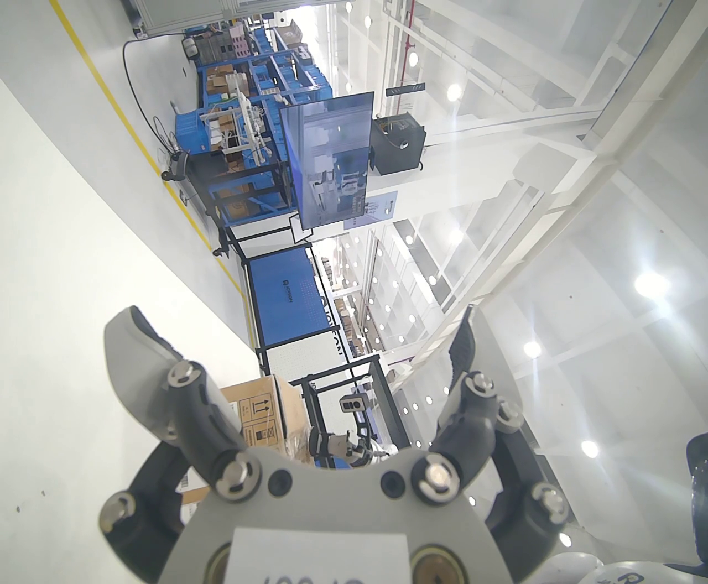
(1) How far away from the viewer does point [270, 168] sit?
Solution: roughly 2.52 meters
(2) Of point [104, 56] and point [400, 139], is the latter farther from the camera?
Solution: yes
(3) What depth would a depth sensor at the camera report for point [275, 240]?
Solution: roughly 3.70 meters
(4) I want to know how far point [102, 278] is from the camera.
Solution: roughly 0.31 meters
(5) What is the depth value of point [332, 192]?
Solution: roughly 2.91 meters
